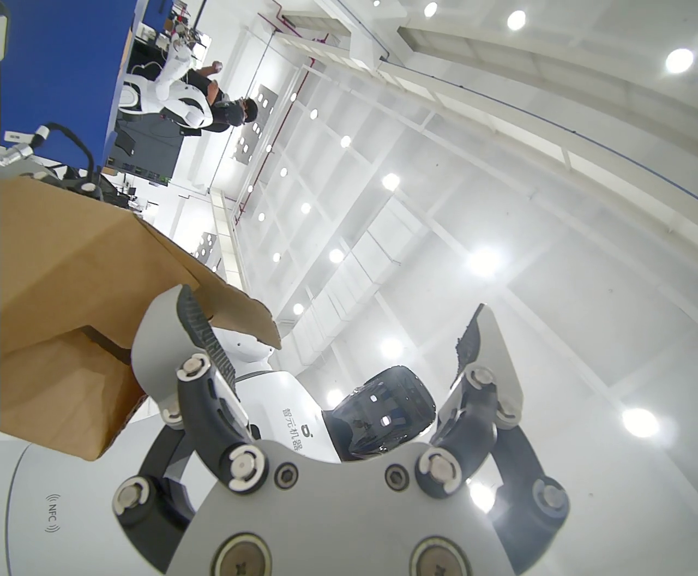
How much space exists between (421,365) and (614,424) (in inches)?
89.54

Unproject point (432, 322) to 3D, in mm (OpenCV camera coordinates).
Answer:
(1460, 425, 4119)

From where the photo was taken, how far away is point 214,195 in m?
7.609

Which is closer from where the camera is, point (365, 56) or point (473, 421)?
point (473, 421)

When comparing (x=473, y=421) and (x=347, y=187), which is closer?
(x=473, y=421)

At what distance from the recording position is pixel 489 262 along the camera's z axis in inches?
145.38

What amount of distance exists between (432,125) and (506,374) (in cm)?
568.1

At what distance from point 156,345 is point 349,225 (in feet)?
18.529

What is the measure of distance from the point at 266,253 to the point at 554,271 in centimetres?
611.5

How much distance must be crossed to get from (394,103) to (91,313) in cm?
650.8

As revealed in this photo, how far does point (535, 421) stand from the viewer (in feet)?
8.981

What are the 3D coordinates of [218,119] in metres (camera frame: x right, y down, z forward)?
(-0.977, -1.410, 2.028)

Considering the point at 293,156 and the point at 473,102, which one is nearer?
the point at 473,102

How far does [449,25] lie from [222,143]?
19.586ft

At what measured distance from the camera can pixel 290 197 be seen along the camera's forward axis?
6708mm

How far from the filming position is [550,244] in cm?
312.9

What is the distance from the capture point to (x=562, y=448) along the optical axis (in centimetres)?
247.8

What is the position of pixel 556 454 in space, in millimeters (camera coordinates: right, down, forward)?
(2215, 1624, 2499)

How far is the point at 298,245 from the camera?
625.8 cm

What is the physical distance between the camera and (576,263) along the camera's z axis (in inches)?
115.18

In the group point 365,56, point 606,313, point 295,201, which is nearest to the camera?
point 606,313

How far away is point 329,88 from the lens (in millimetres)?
6468

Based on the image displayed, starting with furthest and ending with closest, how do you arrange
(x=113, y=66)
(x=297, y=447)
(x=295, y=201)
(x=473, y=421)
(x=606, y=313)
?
(x=295, y=201) → (x=606, y=313) → (x=113, y=66) → (x=297, y=447) → (x=473, y=421)
